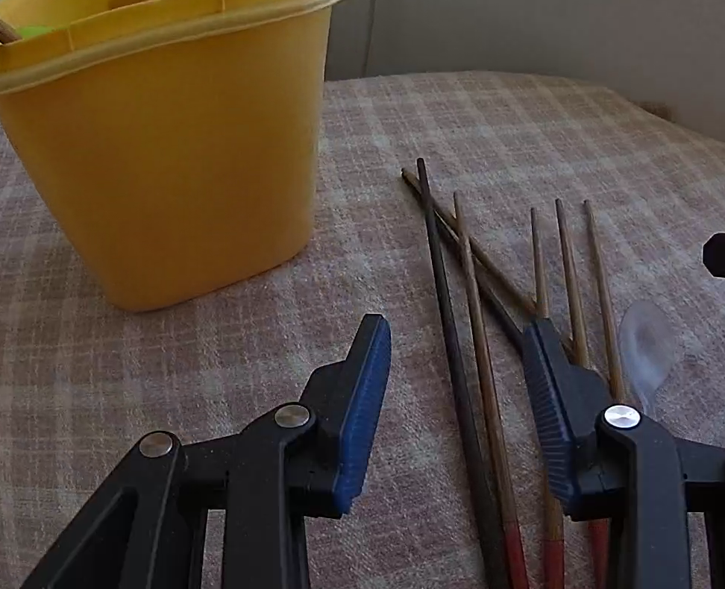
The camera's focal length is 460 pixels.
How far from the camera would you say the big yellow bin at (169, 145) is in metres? 0.137 meters.
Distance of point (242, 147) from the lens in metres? 0.155 meters.
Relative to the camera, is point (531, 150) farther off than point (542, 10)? No.
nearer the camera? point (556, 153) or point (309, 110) Point (309, 110).
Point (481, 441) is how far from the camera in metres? 0.179 meters.
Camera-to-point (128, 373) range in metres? 0.189 meters.
